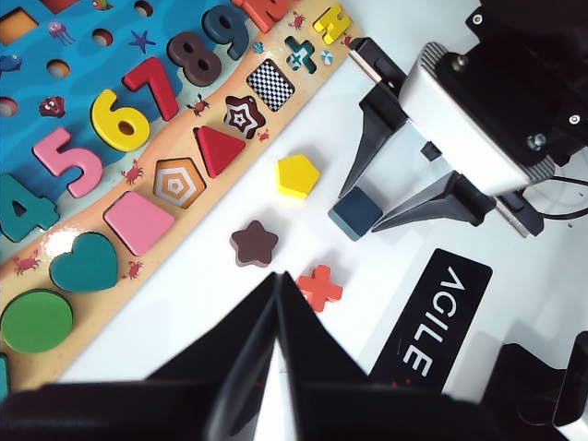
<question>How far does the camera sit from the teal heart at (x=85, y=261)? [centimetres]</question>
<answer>25.0 centimetres</answer>
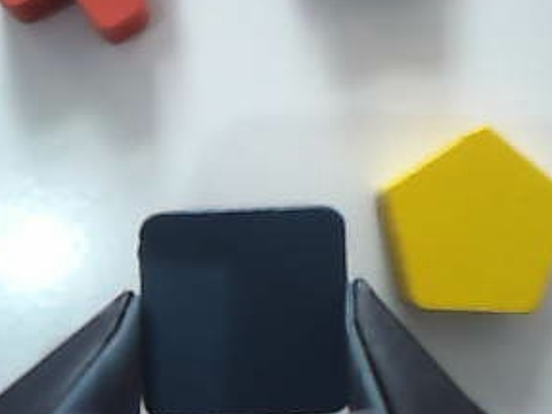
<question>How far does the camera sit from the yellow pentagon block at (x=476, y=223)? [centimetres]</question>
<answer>15.8 centimetres</answer>
